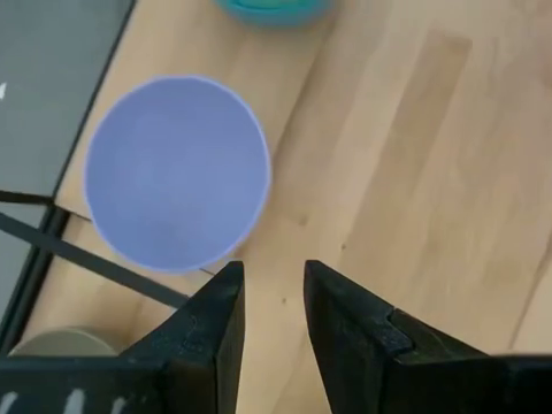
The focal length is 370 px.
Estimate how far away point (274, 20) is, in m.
0.312
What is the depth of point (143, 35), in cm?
38.2
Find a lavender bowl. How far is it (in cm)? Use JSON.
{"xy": [176, 173], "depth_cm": 31.8}
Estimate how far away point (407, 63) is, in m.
0.397
